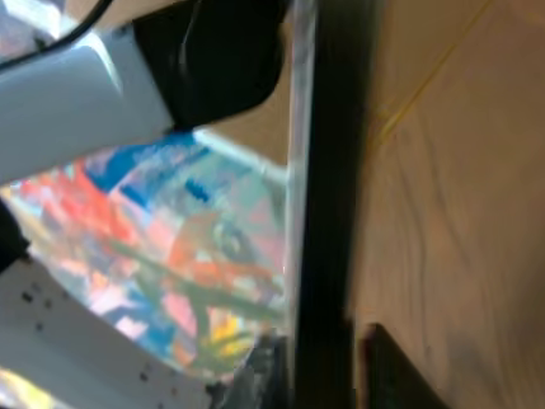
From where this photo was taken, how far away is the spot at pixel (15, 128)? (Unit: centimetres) 22.0
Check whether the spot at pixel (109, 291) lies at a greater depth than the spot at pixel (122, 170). Yes.
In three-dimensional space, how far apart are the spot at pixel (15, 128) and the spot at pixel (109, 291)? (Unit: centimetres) 106.2
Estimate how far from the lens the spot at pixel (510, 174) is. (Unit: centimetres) 35.9
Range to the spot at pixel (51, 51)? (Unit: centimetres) 21.0
